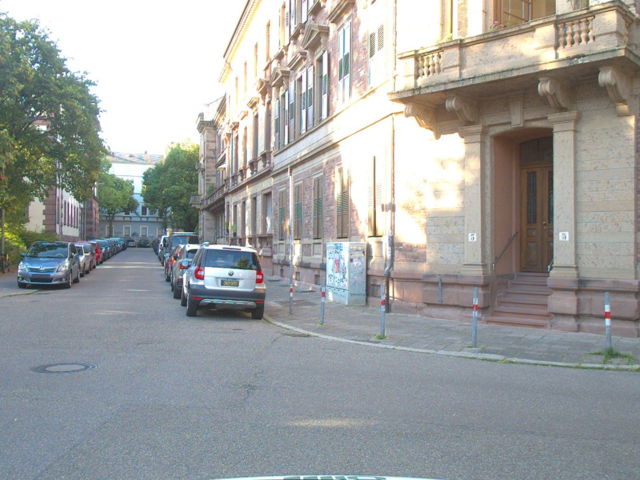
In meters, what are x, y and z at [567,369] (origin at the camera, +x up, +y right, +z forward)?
(-1.74, 3.50, 9.26)

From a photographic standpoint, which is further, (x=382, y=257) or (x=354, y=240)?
(x=354, y=240)

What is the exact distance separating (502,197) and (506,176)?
1.51 ft

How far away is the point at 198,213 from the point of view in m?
74.6

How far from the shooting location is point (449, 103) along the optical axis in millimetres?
13348

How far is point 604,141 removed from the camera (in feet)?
40.2

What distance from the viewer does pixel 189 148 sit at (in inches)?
2991

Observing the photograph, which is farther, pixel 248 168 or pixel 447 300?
pixel 248 168

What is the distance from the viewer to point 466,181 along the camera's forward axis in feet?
46.1

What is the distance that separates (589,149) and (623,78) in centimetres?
139

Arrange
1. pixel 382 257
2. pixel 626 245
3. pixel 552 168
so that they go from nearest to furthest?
pixel 626 245 → pixel 552 168 → pixel 382 257

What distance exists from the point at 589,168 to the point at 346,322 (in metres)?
5.71

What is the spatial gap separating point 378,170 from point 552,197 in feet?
14.4

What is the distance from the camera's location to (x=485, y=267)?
13.8 metres

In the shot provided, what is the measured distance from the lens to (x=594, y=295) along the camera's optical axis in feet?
40.5

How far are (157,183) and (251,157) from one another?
4468 centimetres

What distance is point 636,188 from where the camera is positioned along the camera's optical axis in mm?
11900

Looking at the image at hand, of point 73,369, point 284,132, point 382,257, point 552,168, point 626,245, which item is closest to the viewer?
point 73,369

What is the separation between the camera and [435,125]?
47.9 ft

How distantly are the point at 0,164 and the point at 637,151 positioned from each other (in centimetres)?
2355

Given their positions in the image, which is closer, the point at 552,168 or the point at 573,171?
the point at 573,171

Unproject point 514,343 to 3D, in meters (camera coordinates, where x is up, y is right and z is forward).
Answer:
(-1.69, 3.30, 11.11)

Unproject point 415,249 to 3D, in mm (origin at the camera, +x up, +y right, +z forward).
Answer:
(-218, 2235, 15206)
